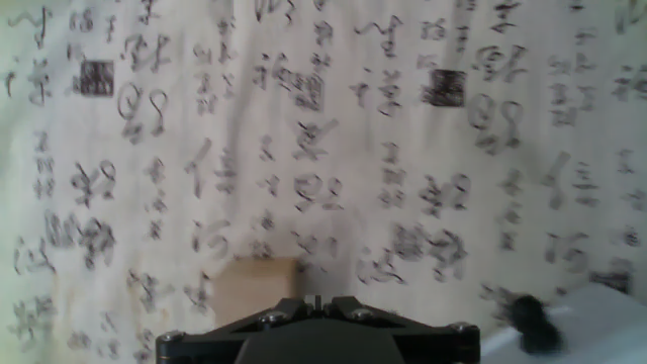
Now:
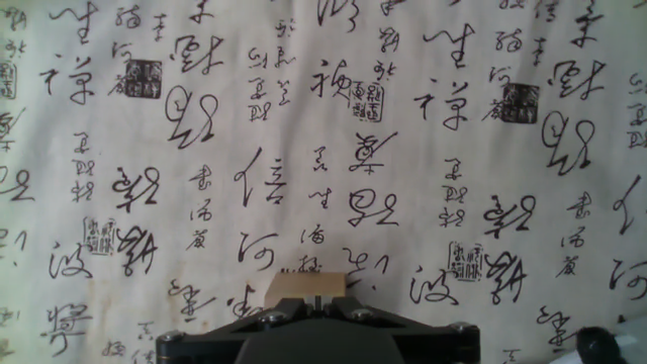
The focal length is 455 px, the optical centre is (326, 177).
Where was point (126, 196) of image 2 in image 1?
[85, 191]
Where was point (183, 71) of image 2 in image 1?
[133, 69]
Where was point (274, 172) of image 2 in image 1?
[223, 162]
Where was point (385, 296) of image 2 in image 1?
[336, 278]
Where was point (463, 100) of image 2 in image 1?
[395, 87]
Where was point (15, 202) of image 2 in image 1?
out of view
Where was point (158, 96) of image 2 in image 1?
[111, 94]
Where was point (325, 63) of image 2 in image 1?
[265, 56]
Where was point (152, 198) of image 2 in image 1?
[109, 192]
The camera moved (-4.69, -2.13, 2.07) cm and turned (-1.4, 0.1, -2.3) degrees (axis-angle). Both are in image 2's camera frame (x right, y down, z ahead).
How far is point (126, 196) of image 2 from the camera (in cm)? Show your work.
In image 1: (85, 191)
Lens distortion: small
Corrected for the turn = (85, 191) rotated by (1.4, -0.1, 2.3) degrees = (84, 170)
Parallax in x = 84 - 126 = -42 px
Pixels from centre = 84 - 326 = -242 px
Depth = (focal length · move right - pixels from centre · move ahead) / parallax = (455 · (-4.69) - (-242) · 2.07) / (-42) = (-2133.95 - (-500.94)) / (-42) = -1633.01 / (-42) = 38.9 cm
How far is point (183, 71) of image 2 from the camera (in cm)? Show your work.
In image 1: (133, 69)
Lens distortion: small
Corrected for the turn = (133, 69) rotated by (1.4, -0.1, 2.3) degrees = (136, 49)
Parallax in x = 136 - 183 = -47 px
Pixels from centre = 136 - 326 = -190 px
Depth = (focal length · move right - pixels from centre · move ahead) / parallax = (455 · (-4.69) - (-190) · 2.07) / (-47) = (-2133.95 - (-393.3)) / (-47) = -1740.65 / (-47) = 37.0 cm
